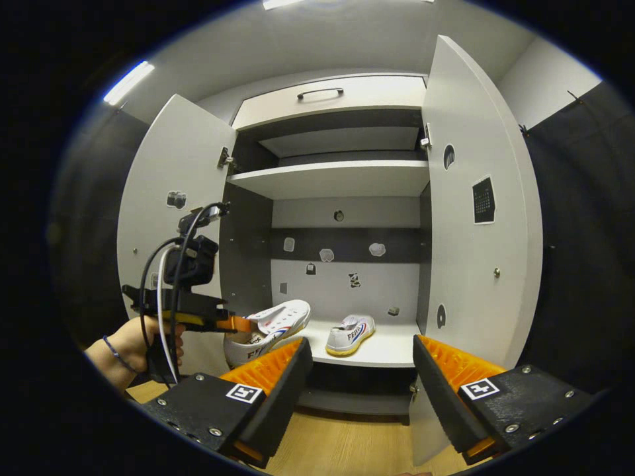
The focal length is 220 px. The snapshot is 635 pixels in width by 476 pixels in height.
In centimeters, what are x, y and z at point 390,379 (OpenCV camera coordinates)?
(20.8, 52.5, 50.5)

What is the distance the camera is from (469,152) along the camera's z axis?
0.513 ft

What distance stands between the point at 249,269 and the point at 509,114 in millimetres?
700

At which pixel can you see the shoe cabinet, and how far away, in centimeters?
(331, 99), 42.9 centimeters

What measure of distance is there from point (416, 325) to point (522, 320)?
576 mm

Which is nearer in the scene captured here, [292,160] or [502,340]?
[502,340]

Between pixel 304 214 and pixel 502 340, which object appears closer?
pixel 502 340

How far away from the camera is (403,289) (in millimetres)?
639

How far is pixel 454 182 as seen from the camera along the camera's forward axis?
21.8cm

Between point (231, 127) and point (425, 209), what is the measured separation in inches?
24.72

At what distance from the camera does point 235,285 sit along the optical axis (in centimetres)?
57.0

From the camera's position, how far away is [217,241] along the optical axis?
48.6cm

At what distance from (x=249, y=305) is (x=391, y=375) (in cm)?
53.6

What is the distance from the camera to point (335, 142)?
0.62 metres

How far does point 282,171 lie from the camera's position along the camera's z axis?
47.8 cm

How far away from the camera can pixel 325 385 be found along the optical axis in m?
0.52

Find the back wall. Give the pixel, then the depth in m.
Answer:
(344, 284), 0.698 m

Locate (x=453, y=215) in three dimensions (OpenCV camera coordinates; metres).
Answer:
(0.173, -0.035, 0.229)

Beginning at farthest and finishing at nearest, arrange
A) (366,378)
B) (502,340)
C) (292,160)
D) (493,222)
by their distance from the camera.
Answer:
(292,160) > (366,378) > (493,222) > (502,340)
